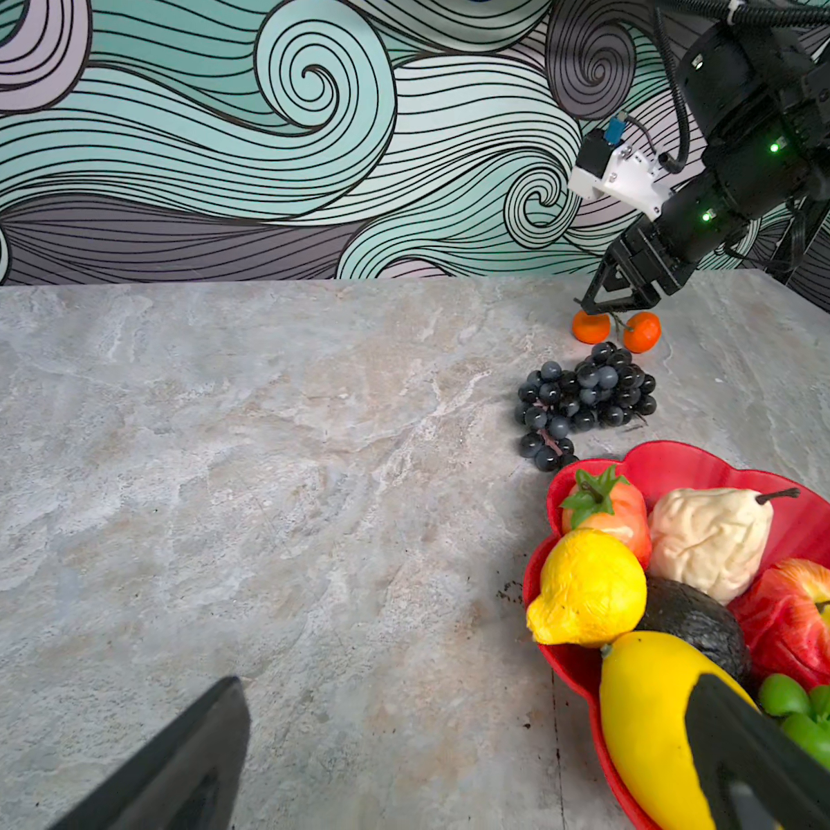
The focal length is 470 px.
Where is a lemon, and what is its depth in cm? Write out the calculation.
Pixel: (589, 606)
Endpoints: (541, 585), (645, 591)
Size in the image = √((645 − 541)² + (591 − 585)²) = 104 px
Actual size ≈ 5.0 cm
Depth = focal length × actual size / size in the image = 470 × 5.0 / 104 = 22.6 cm
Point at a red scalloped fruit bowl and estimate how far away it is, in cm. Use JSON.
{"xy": [815, 534], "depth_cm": 32.4}
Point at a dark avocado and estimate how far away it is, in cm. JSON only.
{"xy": [681, 612], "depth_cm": 24.7}
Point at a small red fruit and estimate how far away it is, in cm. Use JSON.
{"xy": [810, 620], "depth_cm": 24.1}
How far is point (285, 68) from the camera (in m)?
0.463
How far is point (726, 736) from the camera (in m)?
0.081
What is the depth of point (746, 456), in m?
0.434
